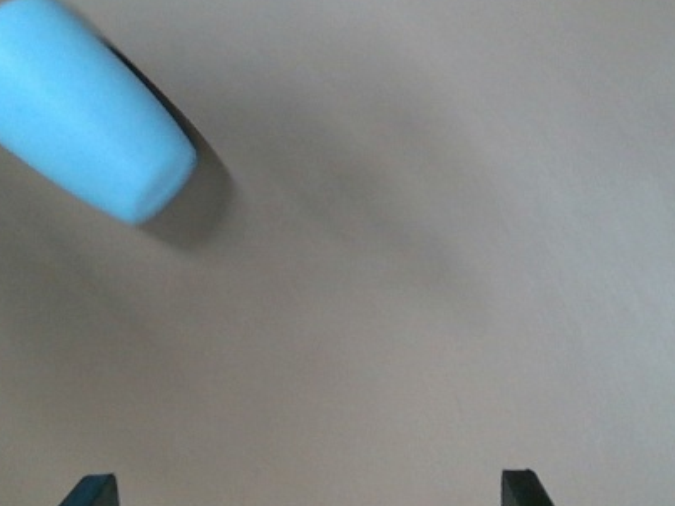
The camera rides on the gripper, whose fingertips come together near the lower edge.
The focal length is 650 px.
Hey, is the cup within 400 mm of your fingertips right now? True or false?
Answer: true
